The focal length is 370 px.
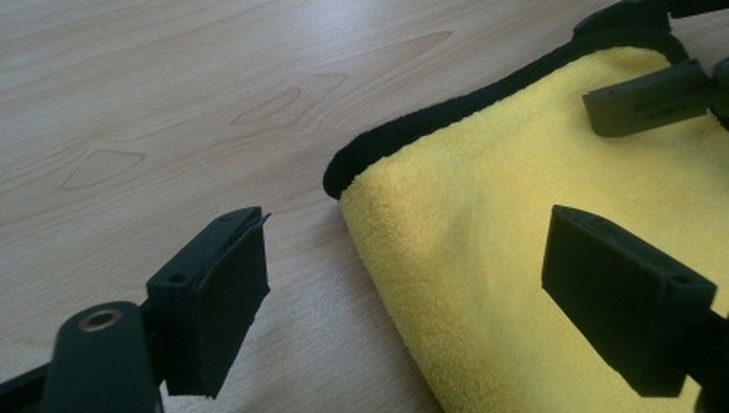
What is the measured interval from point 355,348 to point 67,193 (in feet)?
0.408

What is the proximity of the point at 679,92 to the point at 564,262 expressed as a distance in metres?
0.121

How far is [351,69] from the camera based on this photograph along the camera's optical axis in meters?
0.190

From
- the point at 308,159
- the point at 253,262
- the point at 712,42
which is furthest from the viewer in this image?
the point at 712,42

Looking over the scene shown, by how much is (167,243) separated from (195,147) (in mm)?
44

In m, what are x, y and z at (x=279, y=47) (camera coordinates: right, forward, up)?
(-0.044, 0.191, 0.082)

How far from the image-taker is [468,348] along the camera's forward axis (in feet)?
0.381

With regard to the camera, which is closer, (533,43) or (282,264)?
(282,264)

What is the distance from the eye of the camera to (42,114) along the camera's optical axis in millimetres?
157

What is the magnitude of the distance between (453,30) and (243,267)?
191 millimetres

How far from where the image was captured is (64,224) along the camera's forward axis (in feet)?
0.450

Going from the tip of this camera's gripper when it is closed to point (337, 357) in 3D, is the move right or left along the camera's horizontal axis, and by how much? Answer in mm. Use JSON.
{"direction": "left", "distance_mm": 19}

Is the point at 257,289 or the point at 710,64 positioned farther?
the point at 710,64

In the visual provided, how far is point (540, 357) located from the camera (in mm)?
132

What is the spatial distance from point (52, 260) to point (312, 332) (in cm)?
9.6

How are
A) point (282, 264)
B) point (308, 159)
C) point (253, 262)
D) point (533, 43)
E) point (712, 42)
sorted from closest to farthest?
1. point (253, 262)
2. point (282, 264)
3. point (308, 159)
4. point (533, 43)
5. point (712, 42)

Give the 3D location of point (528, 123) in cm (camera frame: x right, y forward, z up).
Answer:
(7.4, 16.8, 3.8)

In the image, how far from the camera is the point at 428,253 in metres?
0.117

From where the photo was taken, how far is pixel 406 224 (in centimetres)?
11.7

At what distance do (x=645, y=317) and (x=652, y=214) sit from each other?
12.5 centimetres

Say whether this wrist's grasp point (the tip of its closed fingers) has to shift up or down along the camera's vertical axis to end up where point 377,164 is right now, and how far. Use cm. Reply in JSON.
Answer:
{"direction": "up", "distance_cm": 2.1}

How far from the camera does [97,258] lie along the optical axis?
13.3cm

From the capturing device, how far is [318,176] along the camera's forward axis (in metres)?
0.159

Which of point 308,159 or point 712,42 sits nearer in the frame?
point 308,159

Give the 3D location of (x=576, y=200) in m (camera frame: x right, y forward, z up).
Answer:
(0.092, 0.162, 0.003)

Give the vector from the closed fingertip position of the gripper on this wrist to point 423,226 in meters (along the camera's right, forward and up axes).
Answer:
(0.009, 0.005, 0.001)

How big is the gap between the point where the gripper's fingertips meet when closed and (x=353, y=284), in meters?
0.037
